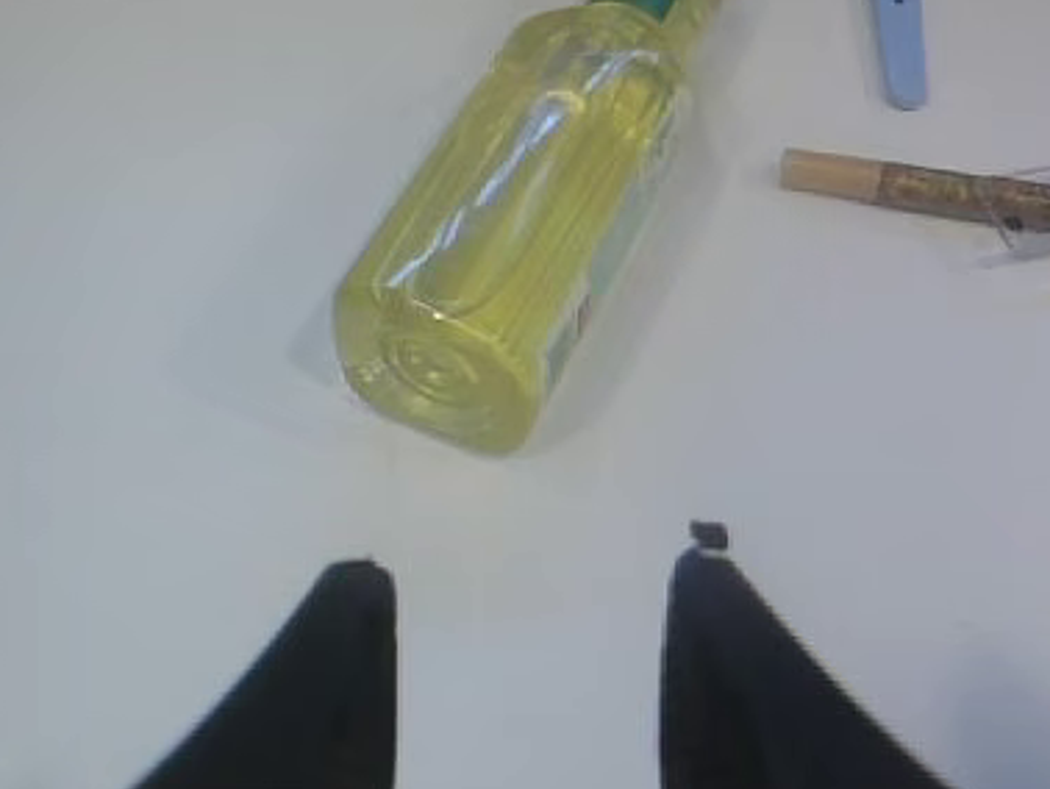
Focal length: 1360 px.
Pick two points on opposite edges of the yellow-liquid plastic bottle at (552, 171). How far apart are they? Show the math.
Actual size ≈ 6.4 cm
Edge pixels: (455, 118), (643, 221)
Size in pixels = sqrt((643 - 455)^2 + (221 - 118)^2) = 214 px
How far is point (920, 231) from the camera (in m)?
0.449
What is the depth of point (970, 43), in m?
0.503
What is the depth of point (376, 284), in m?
0.364
